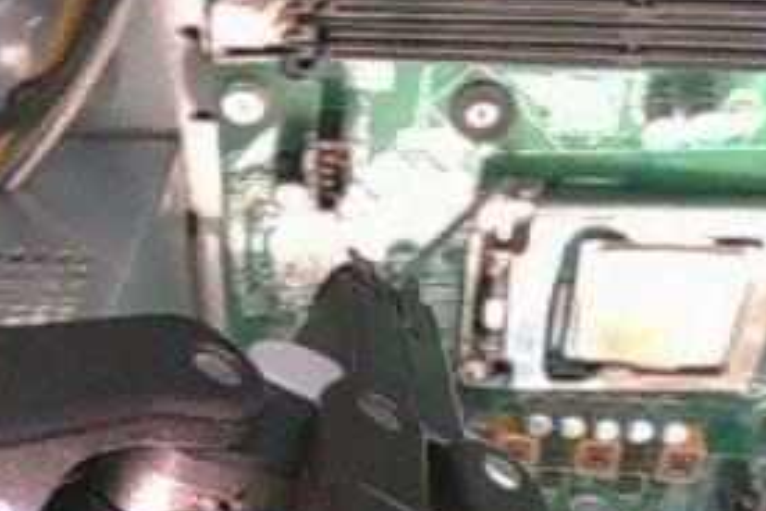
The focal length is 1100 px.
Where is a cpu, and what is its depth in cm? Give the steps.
Position in the image: (661, 298)
Endpoints: (553, 302), (742, 311)
Span in the image = sqrt((742 - 553)^2 + (311 - 302)^2) = 189 px
Physical span ≈ 3.8 cm
Depth = focal length * physical span / span in the image = 1100 * 3.8 / 189 = 22.1 cm
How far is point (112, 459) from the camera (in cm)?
11.2
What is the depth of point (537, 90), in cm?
20.0
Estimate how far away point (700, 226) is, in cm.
20.9
